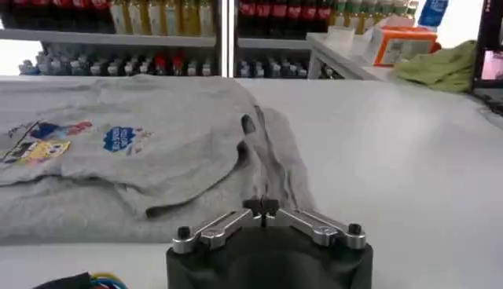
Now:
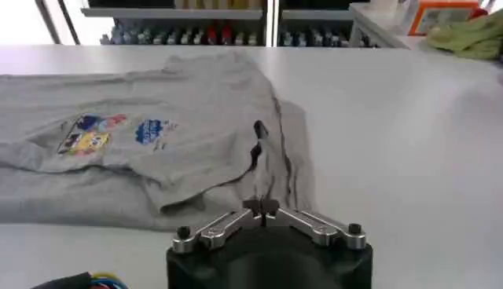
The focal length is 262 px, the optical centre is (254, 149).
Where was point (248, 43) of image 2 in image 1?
[202, 72]
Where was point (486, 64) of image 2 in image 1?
[460, 97]
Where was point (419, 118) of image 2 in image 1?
[427, 170]
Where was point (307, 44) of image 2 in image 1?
[265, 73]
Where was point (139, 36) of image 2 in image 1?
[72, 63]
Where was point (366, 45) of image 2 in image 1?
[324, 75]
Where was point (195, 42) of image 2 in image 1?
[141, 70]
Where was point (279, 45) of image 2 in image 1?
[236, 74]
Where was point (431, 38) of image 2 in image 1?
[400, 70]
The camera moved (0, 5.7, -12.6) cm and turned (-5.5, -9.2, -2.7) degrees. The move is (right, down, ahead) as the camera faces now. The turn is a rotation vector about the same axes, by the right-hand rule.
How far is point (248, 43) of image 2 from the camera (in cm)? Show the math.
Same point in image 1: (202, 72)
Lens distortion: small
Without the rotation = (202, 72) rotated by (5.5, 9.2, 2.7) degrees = (248, 44)
Disparity in y = 44 - 43 = 1 px, too small to triangulate
Estimated depth ≈ 136.2 cm
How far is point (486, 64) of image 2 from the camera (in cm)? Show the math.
Same point in image 1: (460, 97)
Lens distortion: small
Without the rotation = (460, 97) rotated by (5.5, 9.2, 2.7) degrees = (549, 72)
Disparity in x = 549 - 486 = 63 px
Pixels from centre = 549 - 254 = 295 px
Depth = (focal length × move right - pixels from centre × move ahead) / disparity = (262 × 0 - 295 × (-12.6)) / 63 = (0 - (-3717)) / 63 = 3717 / 63 = 59.0 cm
